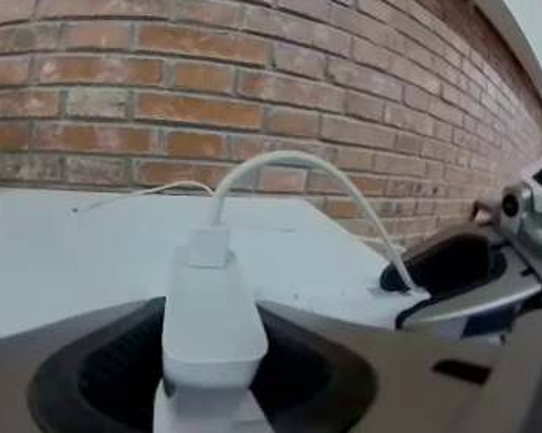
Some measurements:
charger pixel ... 213,315
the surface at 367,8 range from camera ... 16 in
